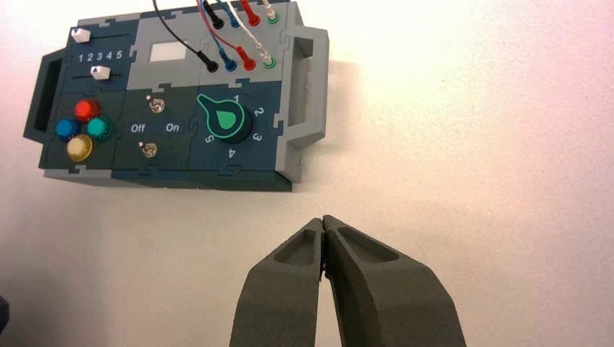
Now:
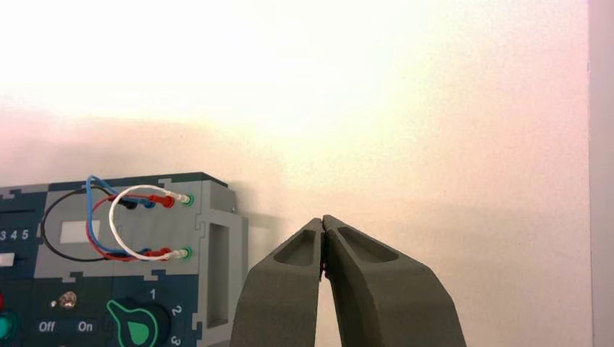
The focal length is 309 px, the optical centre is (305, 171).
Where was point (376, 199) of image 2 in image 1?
[461, 172]
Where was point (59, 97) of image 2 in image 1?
hidden
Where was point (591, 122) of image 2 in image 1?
out of view
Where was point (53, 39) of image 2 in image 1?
out of view
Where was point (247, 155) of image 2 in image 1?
hidden
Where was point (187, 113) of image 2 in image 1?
hidden
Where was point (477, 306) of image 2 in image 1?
[569, 302]
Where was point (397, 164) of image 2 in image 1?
[488, 137]
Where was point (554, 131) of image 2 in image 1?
out of view
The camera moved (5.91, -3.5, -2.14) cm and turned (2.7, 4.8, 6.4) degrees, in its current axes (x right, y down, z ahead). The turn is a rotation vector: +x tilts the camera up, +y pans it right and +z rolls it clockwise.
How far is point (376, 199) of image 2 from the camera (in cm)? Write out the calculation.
Same point in image 1: (461, 172)
Lens distortion: small
Without the rotation = (461, 172) rotated by (-2.7, -4.8, -6.4) degrees = (430, 171)
Shift in x = 430 − 376 = 54 px
Pixels from centre = 430 − 305 = 125 px
Depth = (focal length × move right − pixels from centre × move ahead) / shift = (309 × 5.91 − 125 × (-2.14)) / 54 = (1826.19 − (-267.5)) / 54 = 2093.69 / 54 = 38.8 cm
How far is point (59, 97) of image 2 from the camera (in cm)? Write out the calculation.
Same point in image 1: hidden, so can't triangulate
Depth ≈ 50.3 cm
